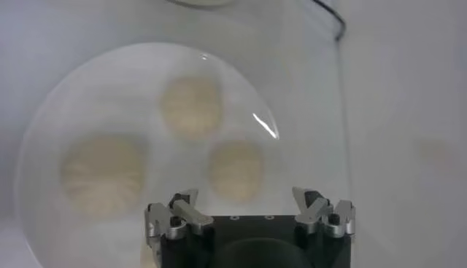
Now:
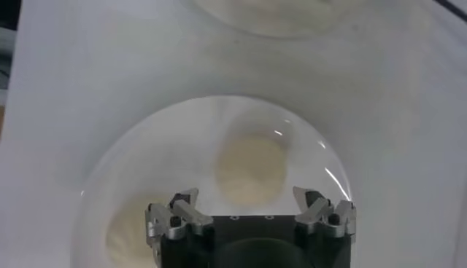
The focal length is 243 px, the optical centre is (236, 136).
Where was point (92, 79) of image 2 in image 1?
[20, 30]
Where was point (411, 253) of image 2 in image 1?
[320, 166]
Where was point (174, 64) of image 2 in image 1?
[108, 21]
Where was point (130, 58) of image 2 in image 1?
[62, 13]
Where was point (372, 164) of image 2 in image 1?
[280, 102]
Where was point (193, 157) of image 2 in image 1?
[139, 101]
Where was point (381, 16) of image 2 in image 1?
out of view
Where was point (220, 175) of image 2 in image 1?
[166, 116]
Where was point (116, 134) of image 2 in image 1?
[56, 83]
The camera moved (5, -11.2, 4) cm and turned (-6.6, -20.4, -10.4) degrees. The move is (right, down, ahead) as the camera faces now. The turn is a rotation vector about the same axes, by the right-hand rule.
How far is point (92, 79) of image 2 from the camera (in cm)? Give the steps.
In image 1: (20, 30)
Lens distortion: small
Corrected for the turn = (20, 30) rotated by (6.6, 20.4, 10.4) degrees = (154, -6)
Disparity in y = -6 - 79 = -85 px
Pixels from centre = -6 - 136 = -142 px
Depth = (focal length * move down - pixels from centre * move ahead) / disparity = (243 * (-11.2) - (-142) * 4) / (-85) = (-2721.6 - (-568)) / (-85) = -2153.6 / (-85) = 25.3 cm
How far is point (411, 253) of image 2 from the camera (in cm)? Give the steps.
In image 1: (320, 166)
Lens distortion: small
Corrected for the turn = (320, 166) rotated by (6.6, 20.4, 10.4) degrees = (427, 168)
Disparity in y = 168 - 253 = -85 px
Pixels from centre = 168 - 136 = 32 px
Depth = (focal length * move down - pixels from centre * move ahead) / disparity = (243 * (-11.2) - 32 * 4) / (-85) = (-2721.6 - 128) / (-85) = -2849.6 / (-85) = 33.5 cm
